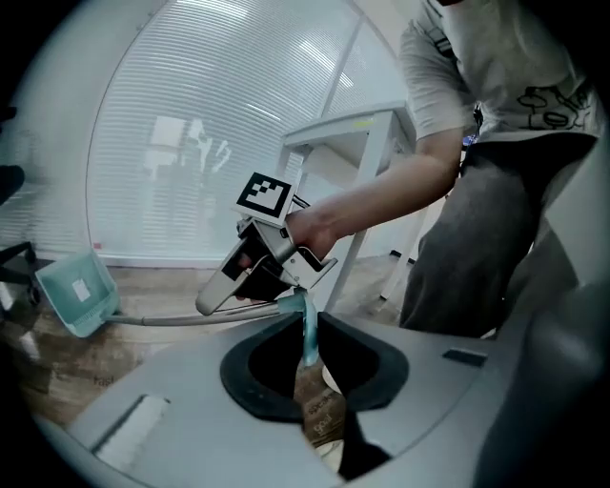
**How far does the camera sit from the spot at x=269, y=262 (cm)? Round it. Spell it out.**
sixteen centimetres

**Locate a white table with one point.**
x=353, y=132

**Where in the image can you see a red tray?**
no red tray in this image

